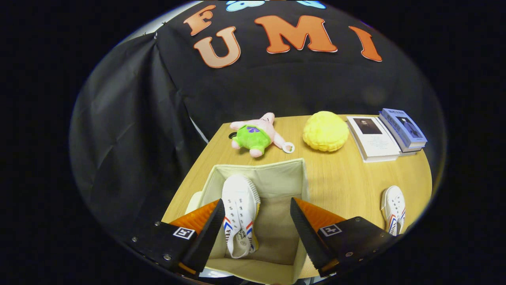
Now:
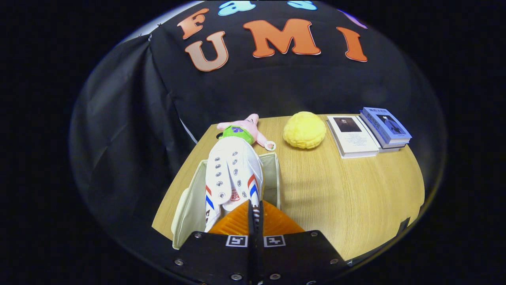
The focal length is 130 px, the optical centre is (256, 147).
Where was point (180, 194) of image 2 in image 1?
[189, 198]
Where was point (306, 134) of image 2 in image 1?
[329, 136]
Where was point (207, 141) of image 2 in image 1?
[219, 141]
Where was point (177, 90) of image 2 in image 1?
[186, 88]
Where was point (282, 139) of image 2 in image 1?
[301, 141]
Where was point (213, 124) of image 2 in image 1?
[225, 122]
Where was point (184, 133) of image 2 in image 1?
[194, 132]
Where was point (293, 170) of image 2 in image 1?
[314, 175]
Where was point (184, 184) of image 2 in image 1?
[194, 186]
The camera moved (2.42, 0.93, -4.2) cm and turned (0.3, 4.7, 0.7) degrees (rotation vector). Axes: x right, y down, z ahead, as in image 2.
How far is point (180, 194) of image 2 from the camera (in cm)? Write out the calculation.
In image 1: (189, 198)
Lens distortion: too large to triangulate
Depth by eye: about 45.5 cm
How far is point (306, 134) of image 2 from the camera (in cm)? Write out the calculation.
In image 1: (329, 136)
Lens distortion: too large to triangulate
Depth by eye: about 41.1 cm
